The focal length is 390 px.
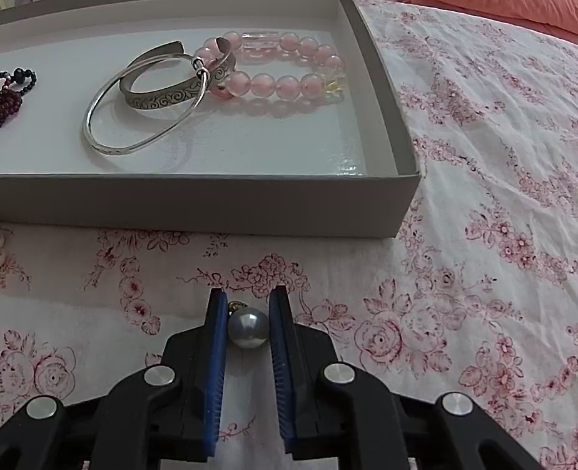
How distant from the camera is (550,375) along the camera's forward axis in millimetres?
116

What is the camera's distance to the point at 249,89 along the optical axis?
0.645 feet

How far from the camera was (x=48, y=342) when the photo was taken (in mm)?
114

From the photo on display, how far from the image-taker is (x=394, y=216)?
0.444 ft

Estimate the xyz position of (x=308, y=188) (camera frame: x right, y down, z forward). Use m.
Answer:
(0.006, -0.015, 0.120)

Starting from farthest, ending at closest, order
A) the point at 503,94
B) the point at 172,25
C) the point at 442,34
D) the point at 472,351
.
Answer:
the point at 442,34, the point at 172,25, the point at 503,94, the point at 472,351

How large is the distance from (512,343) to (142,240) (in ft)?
0.483

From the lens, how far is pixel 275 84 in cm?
18.7

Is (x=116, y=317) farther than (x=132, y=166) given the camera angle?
No

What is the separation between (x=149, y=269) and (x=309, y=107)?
11.5 cm

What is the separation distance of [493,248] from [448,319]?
0.043 meters

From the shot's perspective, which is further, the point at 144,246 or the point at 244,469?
the point at 144,246

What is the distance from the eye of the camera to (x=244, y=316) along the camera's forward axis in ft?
0.391

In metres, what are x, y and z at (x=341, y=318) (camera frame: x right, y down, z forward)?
(0.018, 0.028, 0.129)

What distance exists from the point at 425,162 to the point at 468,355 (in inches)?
3.67

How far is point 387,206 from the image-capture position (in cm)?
13.0

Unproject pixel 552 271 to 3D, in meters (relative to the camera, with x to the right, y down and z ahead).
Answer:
(0.118, 0.019, 0.142)

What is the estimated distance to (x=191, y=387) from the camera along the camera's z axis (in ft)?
0.248

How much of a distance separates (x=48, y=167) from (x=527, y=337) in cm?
22.5

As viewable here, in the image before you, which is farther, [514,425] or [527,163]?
[527,163]

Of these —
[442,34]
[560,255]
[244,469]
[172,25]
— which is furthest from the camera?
[442,34]

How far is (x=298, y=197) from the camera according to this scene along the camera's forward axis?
12.4 cm

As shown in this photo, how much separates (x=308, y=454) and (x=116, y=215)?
0.347ft
